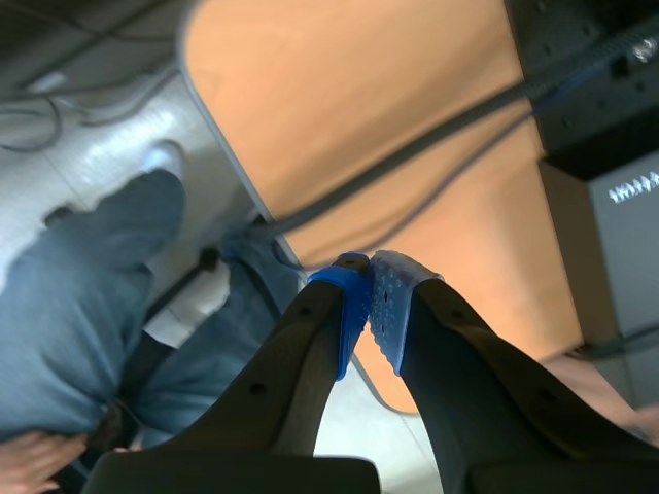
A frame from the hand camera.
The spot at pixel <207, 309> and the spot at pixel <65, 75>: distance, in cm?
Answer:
Looks like 77 cm.
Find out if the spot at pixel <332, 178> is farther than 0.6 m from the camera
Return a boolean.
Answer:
false
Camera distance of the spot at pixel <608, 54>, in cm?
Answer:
It's about 27 cm away.
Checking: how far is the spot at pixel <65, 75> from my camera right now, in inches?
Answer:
24 in or so.
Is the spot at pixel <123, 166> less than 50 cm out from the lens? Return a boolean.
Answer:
false
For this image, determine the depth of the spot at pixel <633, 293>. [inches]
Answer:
The camera is 13 in from the spot at pixel <633, 293>.
